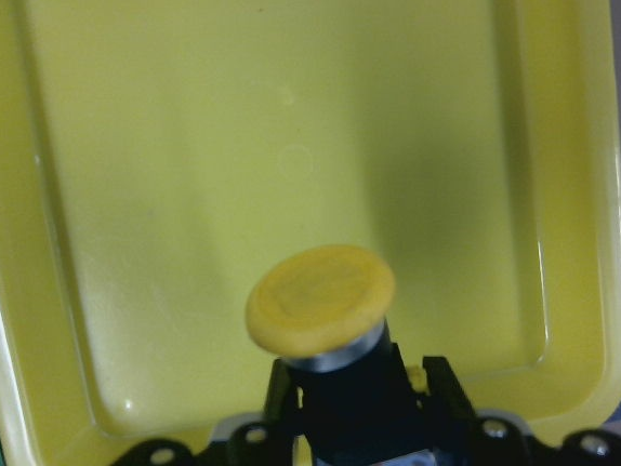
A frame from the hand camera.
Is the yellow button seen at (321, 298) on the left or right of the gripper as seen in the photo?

Left.

